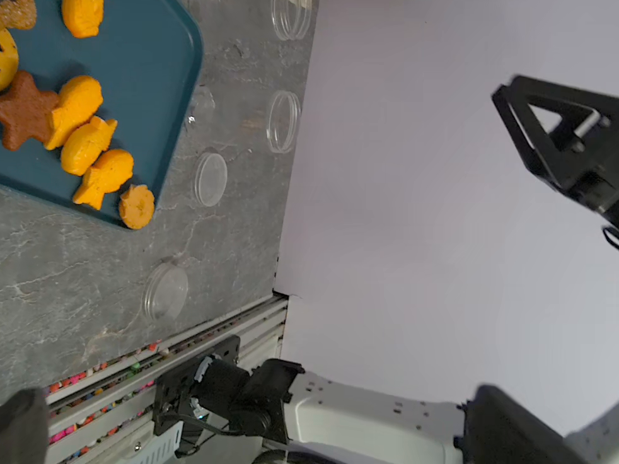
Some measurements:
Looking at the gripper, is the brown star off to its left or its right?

left

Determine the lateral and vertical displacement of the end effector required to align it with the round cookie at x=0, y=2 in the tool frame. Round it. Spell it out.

left sixteen centimetres, up six centimetres

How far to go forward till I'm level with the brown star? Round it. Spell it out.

twenty-one centimetres

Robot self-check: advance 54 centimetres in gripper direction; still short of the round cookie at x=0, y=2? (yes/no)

no

